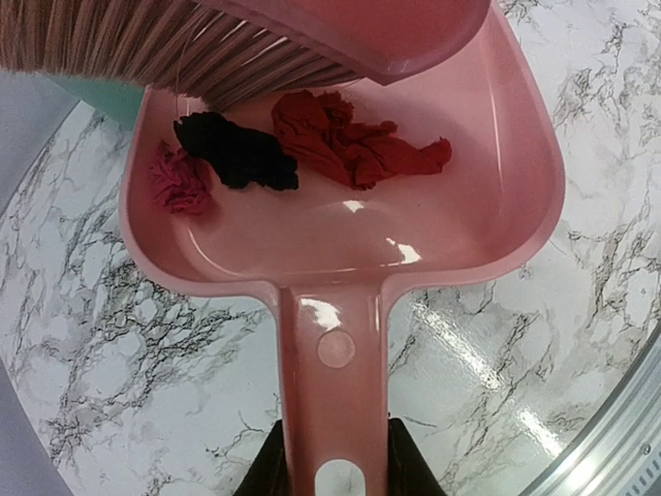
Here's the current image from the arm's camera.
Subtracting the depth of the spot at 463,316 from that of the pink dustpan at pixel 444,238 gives -15 centimetres.
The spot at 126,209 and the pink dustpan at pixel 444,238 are 10 centimetres apart.
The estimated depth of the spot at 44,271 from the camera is 34 centimetres.
